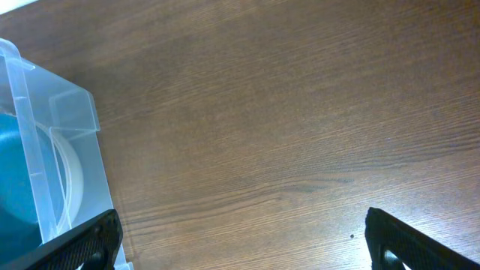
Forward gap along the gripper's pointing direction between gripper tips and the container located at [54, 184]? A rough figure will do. 0.14 m
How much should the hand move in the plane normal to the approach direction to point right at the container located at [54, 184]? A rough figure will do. 0.20 m left, 0.09 m down
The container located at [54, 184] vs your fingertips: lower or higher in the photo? higher
